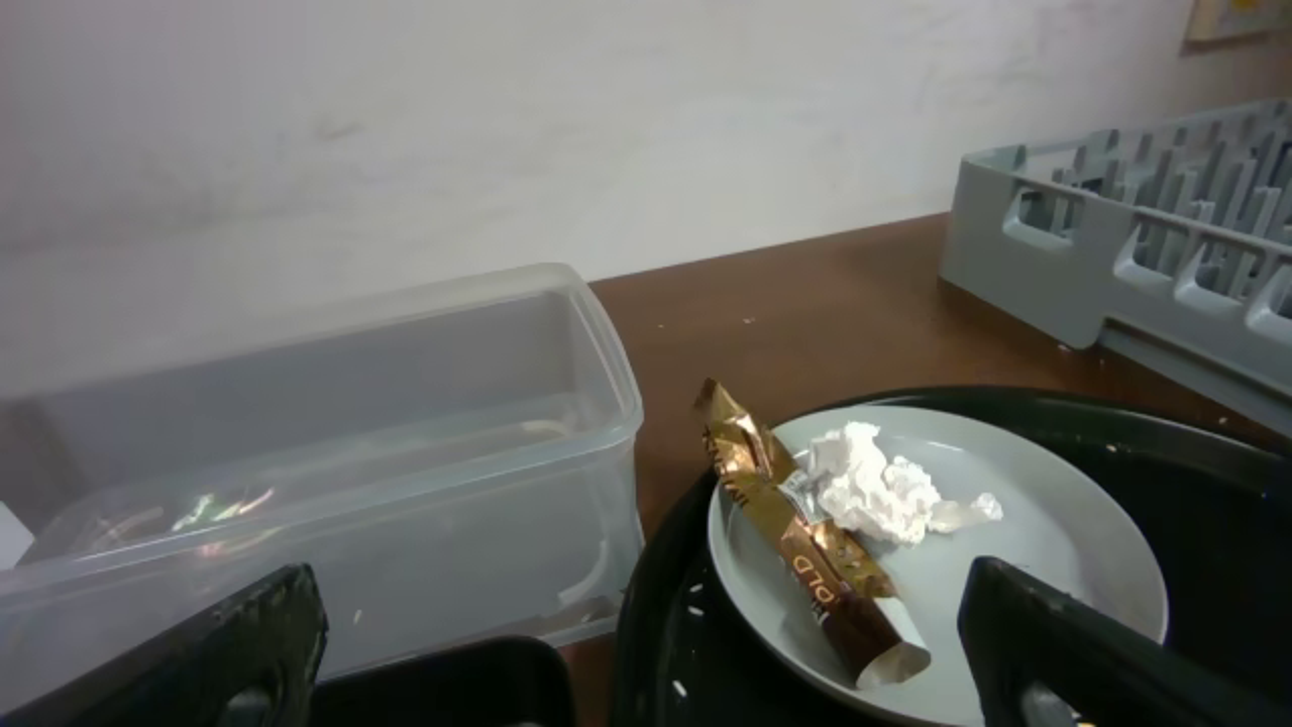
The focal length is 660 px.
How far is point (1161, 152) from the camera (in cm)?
58.2
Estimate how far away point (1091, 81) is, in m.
0.706
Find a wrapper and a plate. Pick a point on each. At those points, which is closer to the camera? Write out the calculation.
Wrapper: at (858, 608), depth ≈ 26.1 cm
Plate: at (1064, 536), depth ≈ 30.9 cm
Depths: 26.1 < 30.9
Closer: wrapper
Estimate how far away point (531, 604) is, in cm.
28.4
